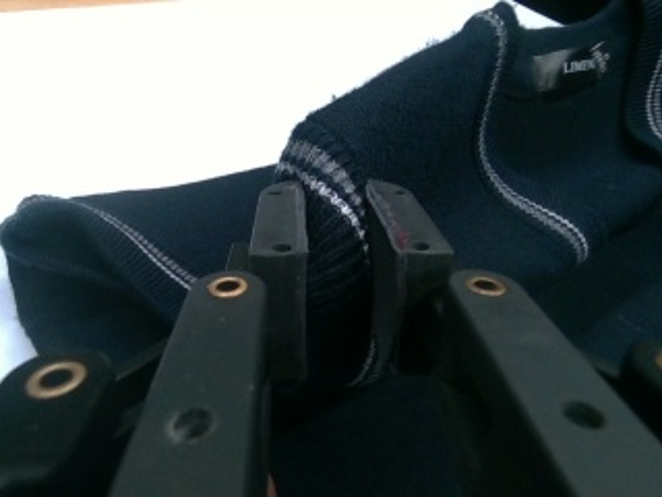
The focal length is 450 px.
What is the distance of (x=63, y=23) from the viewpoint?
0.352 meters

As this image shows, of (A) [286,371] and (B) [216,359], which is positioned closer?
(B) [216,359]

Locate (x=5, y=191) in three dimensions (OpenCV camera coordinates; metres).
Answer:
(-0.162, -0.028, 0.213)

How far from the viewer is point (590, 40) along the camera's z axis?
19.0 cm

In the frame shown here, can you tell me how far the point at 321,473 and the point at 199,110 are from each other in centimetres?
23.7

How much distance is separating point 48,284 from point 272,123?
0.595ft

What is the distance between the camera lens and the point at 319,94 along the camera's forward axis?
1.124ft

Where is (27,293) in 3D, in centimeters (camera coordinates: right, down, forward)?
(-11.4, 1.7, 16.1)

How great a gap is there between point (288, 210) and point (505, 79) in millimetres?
114

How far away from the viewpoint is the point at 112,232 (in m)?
0.147

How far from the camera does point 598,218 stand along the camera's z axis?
0.195 m

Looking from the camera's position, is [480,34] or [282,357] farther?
[480,34]

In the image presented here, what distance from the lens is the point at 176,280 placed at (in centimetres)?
13.9

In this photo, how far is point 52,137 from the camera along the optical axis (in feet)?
0.819

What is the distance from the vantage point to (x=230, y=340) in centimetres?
6.5

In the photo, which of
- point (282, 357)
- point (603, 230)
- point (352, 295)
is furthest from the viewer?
point (603, 230)

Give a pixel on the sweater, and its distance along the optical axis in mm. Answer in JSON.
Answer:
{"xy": [534, 156], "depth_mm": 190}

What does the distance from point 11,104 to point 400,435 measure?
0.952ft
